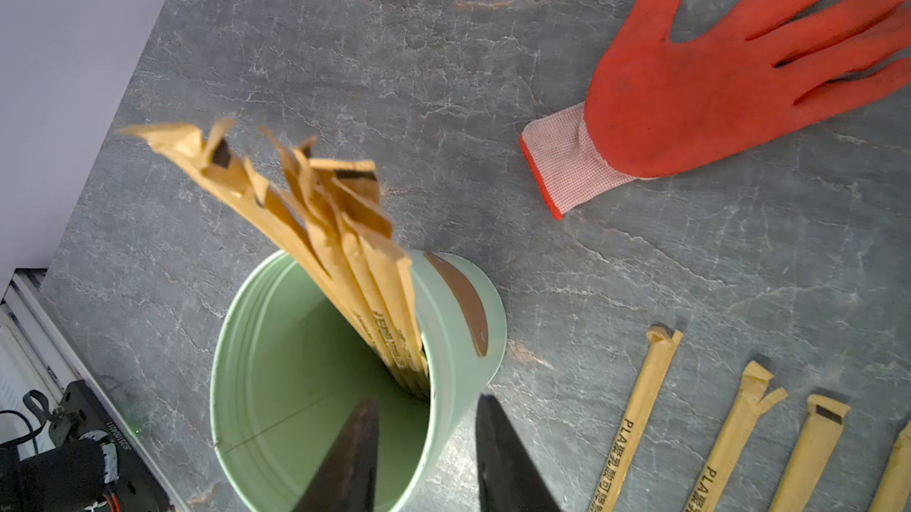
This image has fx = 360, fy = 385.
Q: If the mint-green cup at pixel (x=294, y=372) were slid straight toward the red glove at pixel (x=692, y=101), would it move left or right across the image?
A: Right
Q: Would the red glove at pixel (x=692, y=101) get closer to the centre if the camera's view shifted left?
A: No
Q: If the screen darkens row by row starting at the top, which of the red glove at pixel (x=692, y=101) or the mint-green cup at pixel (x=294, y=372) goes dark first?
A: The red glove
